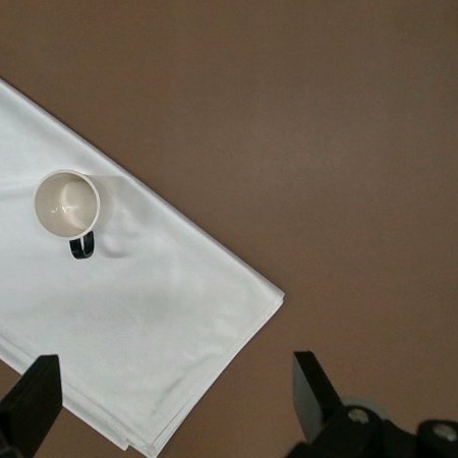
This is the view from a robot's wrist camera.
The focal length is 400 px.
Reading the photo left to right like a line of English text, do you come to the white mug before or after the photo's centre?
Before

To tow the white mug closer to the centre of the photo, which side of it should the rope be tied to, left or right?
Right

